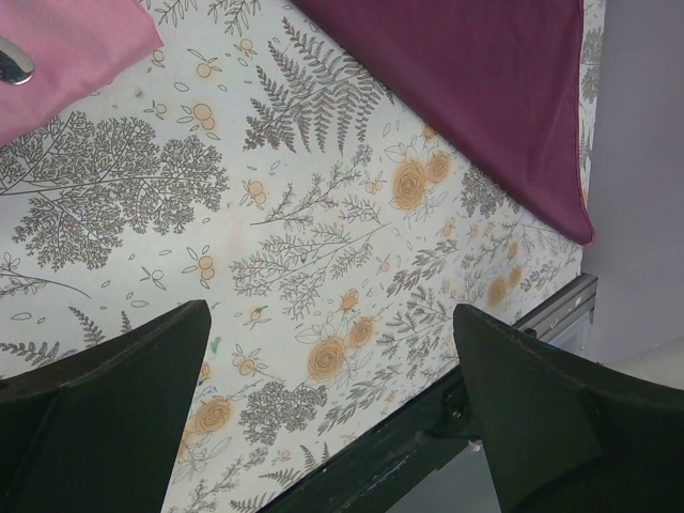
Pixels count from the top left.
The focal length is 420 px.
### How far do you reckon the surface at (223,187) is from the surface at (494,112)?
11.8 inches

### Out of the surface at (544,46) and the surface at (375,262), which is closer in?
the surface at (375,262)

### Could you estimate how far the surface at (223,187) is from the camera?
10.9 inches

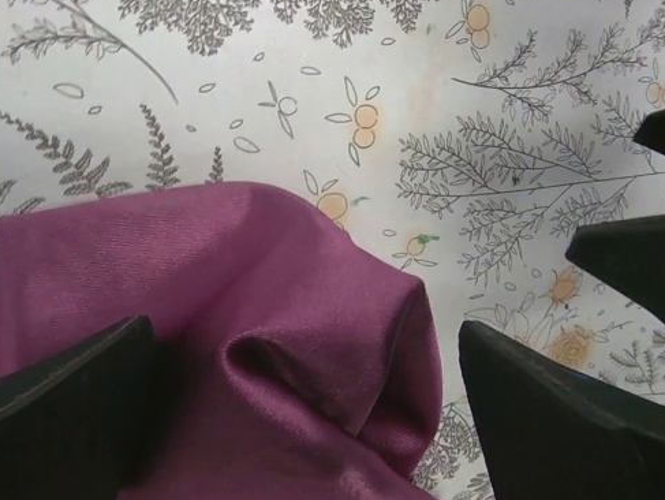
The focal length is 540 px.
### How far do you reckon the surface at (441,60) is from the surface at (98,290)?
6.1 inches

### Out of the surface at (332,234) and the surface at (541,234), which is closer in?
the surface at (332,234)

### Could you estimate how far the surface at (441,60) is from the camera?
8.4 inches

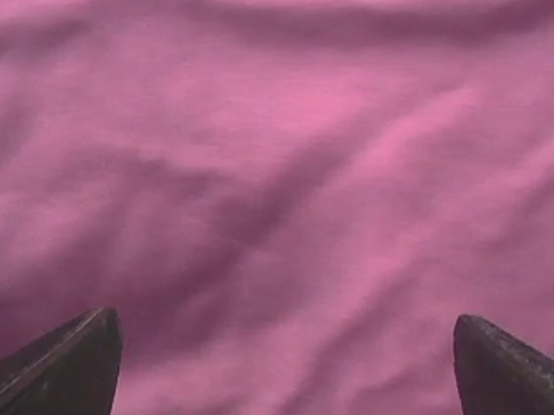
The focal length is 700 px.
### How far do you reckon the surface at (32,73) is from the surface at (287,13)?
2.4 inches

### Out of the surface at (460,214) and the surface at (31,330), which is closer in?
the surface at (31,330)

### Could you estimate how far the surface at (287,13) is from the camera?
6.8 inches

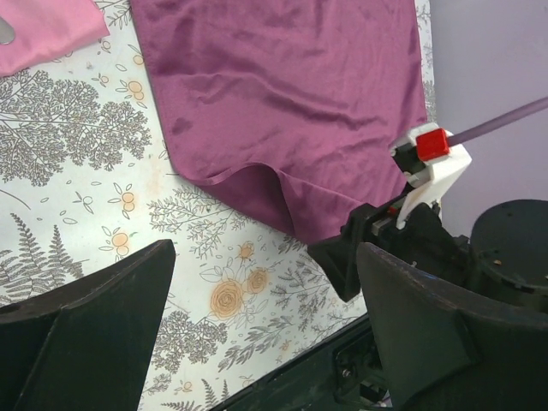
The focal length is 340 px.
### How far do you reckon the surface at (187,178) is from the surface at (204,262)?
3.3 inches

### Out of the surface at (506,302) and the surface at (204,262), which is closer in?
the surface at (506,302)

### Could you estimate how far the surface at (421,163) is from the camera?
9.5 inches

